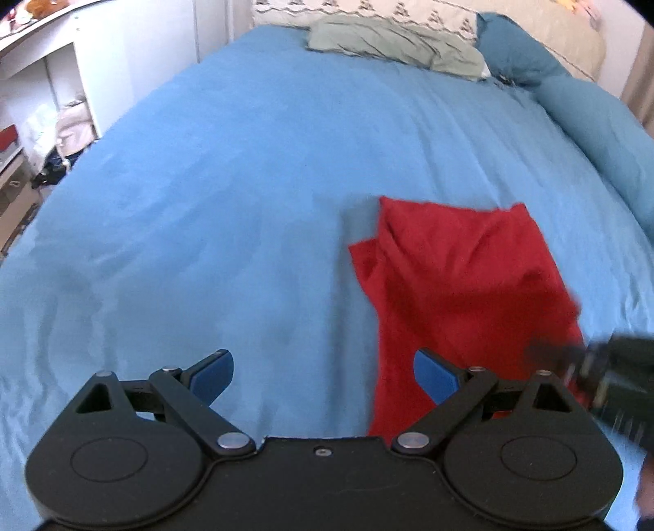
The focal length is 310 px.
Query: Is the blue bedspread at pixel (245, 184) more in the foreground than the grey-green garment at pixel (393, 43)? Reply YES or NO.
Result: YES
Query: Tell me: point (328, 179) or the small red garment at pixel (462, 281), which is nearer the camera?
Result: the small red garment at pixel (462, 281)
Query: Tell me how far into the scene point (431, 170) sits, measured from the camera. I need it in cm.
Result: about 36.9 cm
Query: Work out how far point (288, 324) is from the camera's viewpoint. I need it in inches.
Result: about 9.6 in
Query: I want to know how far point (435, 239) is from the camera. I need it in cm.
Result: about 28.6 cm
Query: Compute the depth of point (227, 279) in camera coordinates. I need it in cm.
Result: about 25.3 cm
